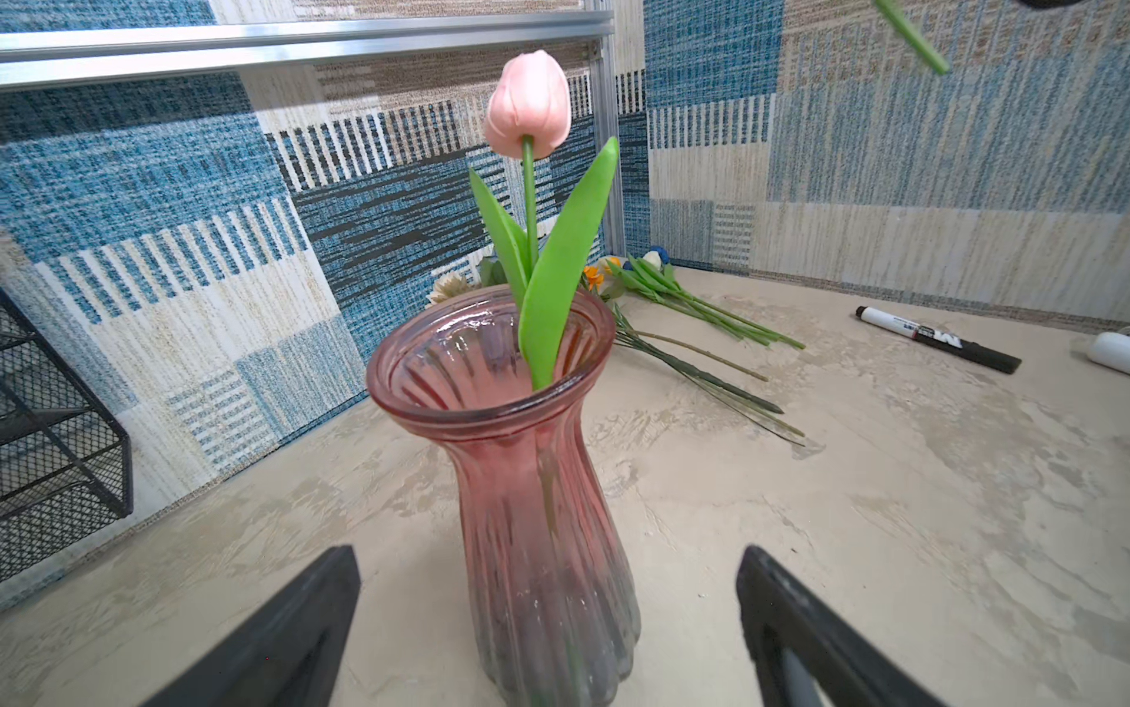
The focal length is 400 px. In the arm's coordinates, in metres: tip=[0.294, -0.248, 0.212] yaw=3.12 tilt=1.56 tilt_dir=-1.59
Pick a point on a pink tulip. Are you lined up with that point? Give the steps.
Pink tulip: at (527, 109)
Where the gripper would land, going straight down: below the picture
Offset right in the picture ≈ 0.009 m
Offset up in the picture ≈ 0.120 m
Picture right, in the arm's axes = (cos(yaw), sin(yaw)) = (cos(3.12), sin(3.12)) = (-1.000, 0.022)
Picture up, in the arm's axes = (-sin(yaw), cos(yaw)) = (-0.022, -1.000)
Move = offset right * picture right + offset up * picture up = 0.009 * (-1.000, 0.022) + 0.120 * (-0.022, -1.000) = (-0.012, -0.120) m
Target = tip + move = (0.294, -0.248) + (-0.012, -0.120) = (0.282, -0.368) m
Distance to move = sqrt((-0.012)^2 + (-0.120)^2) = 0.121 m
Lined up (within 0.02 m)? 0.121 >= 0.02, so no
